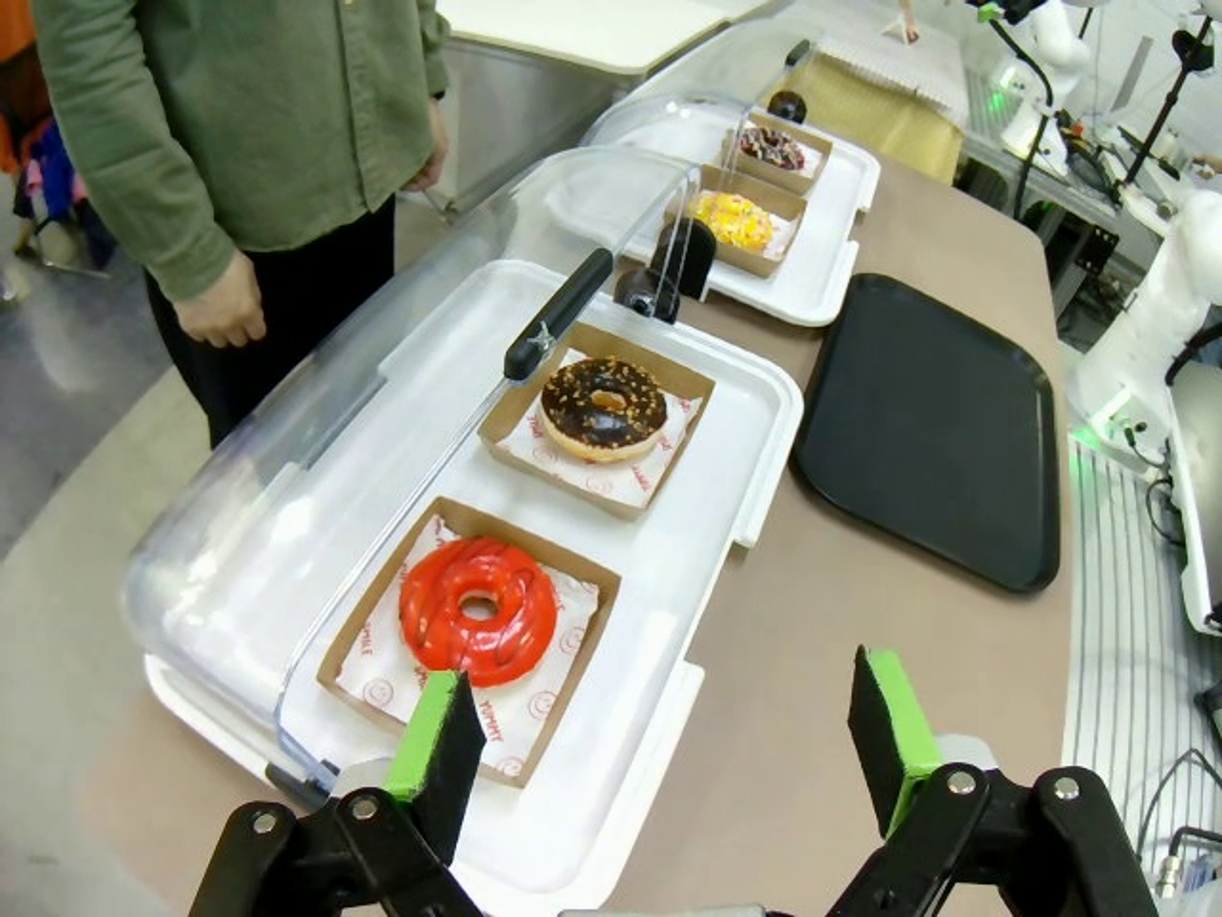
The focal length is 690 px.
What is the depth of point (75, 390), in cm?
141.8
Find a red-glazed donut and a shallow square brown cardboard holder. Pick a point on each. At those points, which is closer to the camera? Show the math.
Red-glazed donut: at (499, 648), depth ≈ 38.5 cm
Shallow square brown cardboard holder: at (468, 524), depth ≈ 44.1 cm
Comparison: 38.5 < 44.1
Closer to the camera: red-glazed donut
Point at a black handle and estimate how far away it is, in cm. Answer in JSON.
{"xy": [562, 310], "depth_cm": 30.3}
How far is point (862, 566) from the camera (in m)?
0.496
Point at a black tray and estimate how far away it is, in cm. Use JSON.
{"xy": [927, 438], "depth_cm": 58.8}
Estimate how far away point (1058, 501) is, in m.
0.557
